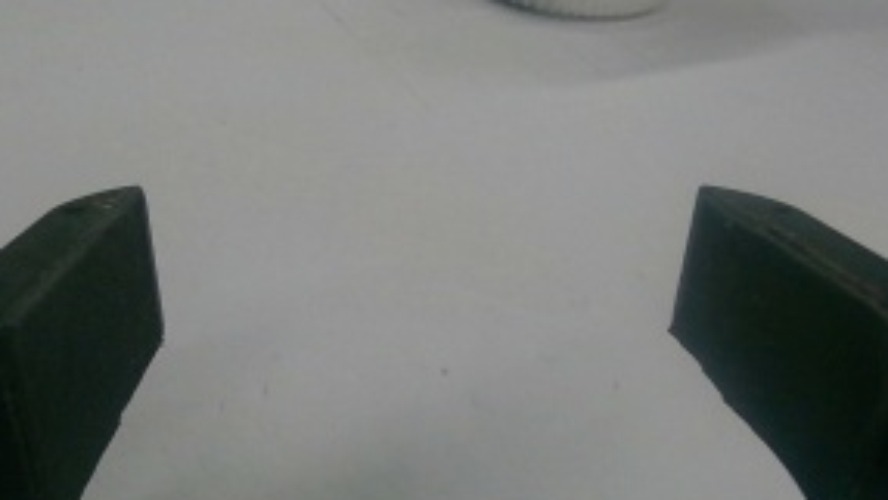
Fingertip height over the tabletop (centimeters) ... 5.6
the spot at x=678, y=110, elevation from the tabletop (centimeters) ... 0.0
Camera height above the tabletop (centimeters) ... 12.7
